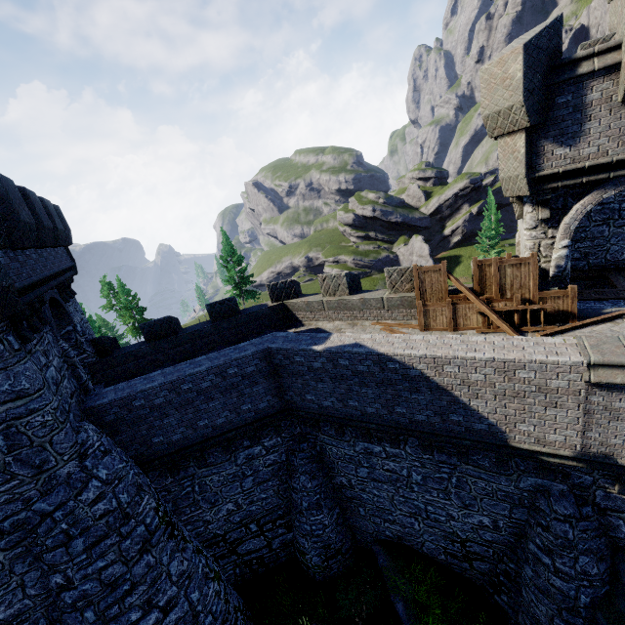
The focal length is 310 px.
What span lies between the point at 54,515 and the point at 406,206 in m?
68.2

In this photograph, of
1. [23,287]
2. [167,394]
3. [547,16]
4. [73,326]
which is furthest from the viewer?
[547,16]

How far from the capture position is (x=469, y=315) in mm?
10352

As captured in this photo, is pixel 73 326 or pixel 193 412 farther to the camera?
pixel 73 326

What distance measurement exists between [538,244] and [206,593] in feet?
50.2

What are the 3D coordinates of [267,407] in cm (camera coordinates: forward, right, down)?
(1120, -163, 341)

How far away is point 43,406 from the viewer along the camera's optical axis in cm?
738

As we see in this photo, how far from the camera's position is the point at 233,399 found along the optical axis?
35.3ft

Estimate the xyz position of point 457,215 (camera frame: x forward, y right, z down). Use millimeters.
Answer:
(61500, 28540, -19123)

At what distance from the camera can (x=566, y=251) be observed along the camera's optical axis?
364 inches

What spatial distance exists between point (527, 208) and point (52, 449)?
14512 millimetres

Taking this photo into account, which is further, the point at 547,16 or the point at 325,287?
the point at 547,16

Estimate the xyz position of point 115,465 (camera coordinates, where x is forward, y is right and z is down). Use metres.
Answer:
(8.52, -5.37, 4.17)

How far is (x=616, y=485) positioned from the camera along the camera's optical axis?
7.43 m

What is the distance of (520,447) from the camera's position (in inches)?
303

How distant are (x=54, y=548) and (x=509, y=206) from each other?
252 ft

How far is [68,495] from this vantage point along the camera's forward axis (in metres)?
7.73

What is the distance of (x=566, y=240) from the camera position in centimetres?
918

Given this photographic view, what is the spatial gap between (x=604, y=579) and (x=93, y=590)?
13185 mm

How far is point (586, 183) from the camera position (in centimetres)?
841

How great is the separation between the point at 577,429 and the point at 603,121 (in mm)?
7441

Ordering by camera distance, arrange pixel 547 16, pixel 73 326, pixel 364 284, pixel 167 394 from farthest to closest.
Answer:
pixel 547 16 > pixel 364 284 > pixel 73 326 > pixel 167 394

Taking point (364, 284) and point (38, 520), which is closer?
point (38, 520)
